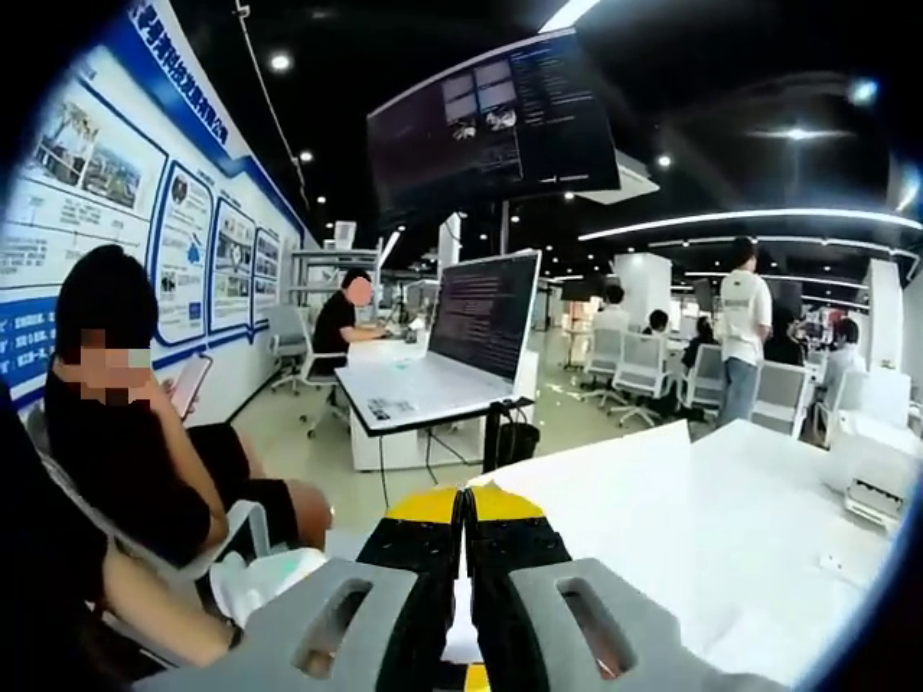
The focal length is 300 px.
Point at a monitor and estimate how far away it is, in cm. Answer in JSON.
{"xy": [485, 294], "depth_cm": 59.6}
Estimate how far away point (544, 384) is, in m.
4.278
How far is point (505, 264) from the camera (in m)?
0.553
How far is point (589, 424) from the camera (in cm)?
283.1
